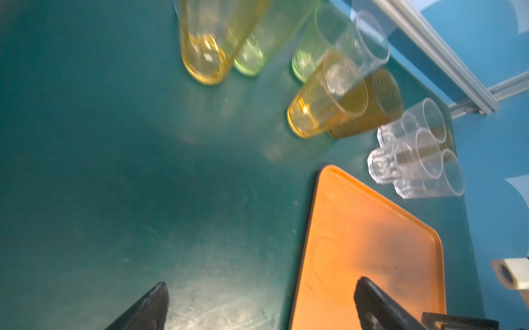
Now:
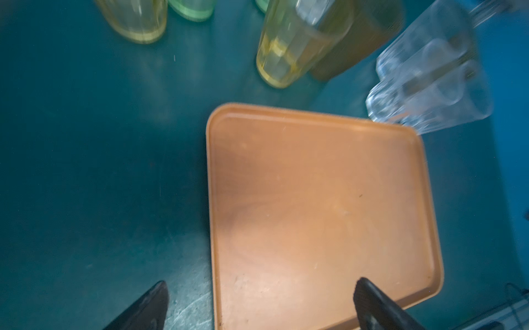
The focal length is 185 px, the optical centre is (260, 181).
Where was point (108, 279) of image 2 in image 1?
[138, 275]
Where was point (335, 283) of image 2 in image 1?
[329, 318]
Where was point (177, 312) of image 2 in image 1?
[190, 319]
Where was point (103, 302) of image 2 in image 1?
[129, 297]
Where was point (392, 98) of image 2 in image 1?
[387, 163]
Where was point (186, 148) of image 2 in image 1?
[223, 172]
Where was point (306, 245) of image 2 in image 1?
[308, 277]
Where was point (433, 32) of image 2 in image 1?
[421, 121]
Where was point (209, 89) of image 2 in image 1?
[248, 128]
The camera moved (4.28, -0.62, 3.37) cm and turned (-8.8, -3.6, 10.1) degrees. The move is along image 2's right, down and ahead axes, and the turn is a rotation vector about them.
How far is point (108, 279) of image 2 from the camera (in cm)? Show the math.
Match in image 1: (138, 275)
Lens distortion: small, but non-square pixels can throw off triangulation
Depth by eye ~ 16.2 cm
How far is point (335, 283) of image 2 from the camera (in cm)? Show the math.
Match in image 1: (329, 318)
Lens distortion: small, but non-square pixels can throw off triangulation
Depth by eye ~ 24.3 cm
